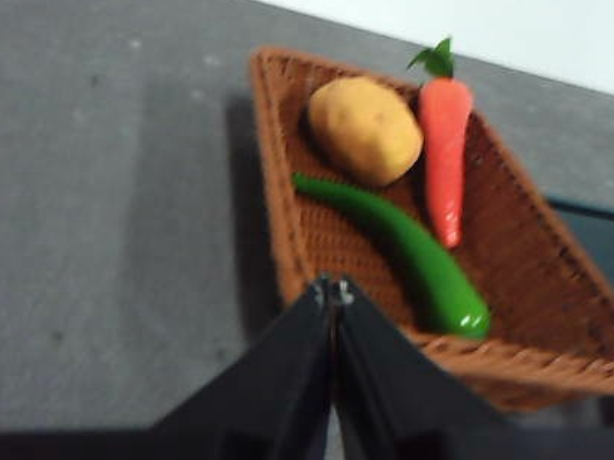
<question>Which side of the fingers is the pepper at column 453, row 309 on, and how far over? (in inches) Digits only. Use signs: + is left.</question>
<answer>-2.4</answer>
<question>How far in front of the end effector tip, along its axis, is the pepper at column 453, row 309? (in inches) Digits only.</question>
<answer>7.1</answer>
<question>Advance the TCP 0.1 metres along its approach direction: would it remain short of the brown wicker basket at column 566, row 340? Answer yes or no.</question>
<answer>Yes.</answer>
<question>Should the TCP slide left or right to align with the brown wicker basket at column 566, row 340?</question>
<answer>right</answer>
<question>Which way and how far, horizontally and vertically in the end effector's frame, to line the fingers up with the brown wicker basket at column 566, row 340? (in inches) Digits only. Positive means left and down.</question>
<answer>(-5.0, 5.8)</answer>
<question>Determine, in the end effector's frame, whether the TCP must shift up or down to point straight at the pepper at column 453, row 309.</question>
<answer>down</answer>
